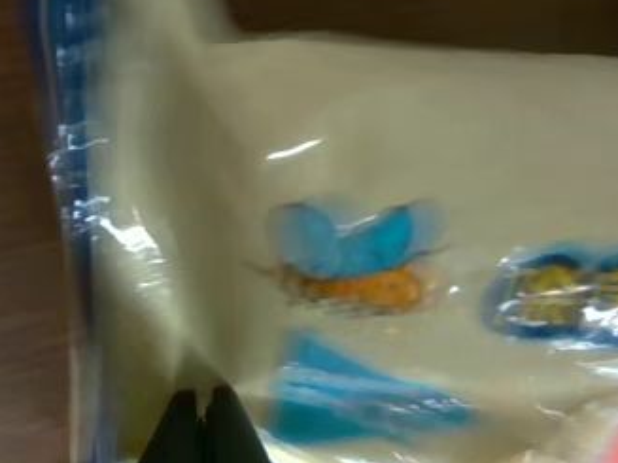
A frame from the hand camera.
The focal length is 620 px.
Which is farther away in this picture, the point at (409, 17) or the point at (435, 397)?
the point at (435, 397)
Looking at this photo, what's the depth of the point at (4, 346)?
around 0.09 m
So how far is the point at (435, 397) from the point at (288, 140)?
around 0.06 m
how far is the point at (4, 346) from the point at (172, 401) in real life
around 0.03 m
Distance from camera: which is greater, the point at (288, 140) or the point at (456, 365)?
the point at (456, 365)
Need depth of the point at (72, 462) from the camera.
around 0.10 m
